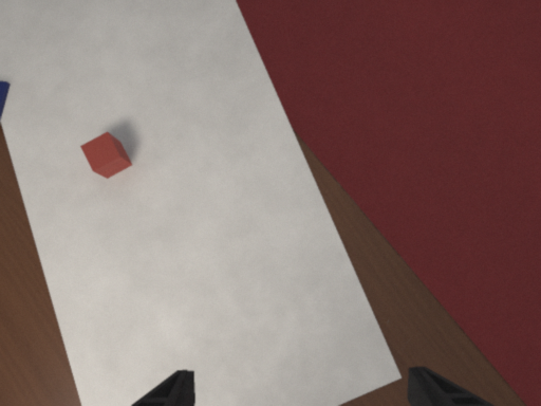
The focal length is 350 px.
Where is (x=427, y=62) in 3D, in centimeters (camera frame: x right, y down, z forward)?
(60.3, -53.8, 135.9)

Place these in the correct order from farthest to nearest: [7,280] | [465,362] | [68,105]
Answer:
[68,105], [7,280], [465,362]

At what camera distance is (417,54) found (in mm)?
1366

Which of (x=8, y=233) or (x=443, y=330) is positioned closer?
(x=443, y=330)

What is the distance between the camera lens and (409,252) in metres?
1.239

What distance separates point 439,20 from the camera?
1.388 metres

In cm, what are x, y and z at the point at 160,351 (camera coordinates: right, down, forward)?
(-10.6, 14.2, 33.9)

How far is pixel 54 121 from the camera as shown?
382mm

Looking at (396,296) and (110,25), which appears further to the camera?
(110,25)

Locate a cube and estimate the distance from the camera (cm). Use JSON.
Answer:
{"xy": [106, 155], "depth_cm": 34.3}

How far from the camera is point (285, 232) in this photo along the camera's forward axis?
1.167 ft

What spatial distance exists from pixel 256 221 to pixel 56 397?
0.251 m

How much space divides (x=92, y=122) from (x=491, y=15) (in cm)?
159.8

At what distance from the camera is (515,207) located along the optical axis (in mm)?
1257

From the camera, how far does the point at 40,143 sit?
1.240 feet

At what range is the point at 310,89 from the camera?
135.2 centimetres

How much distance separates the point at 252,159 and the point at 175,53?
0.149 m

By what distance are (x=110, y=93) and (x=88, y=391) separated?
30.2cm
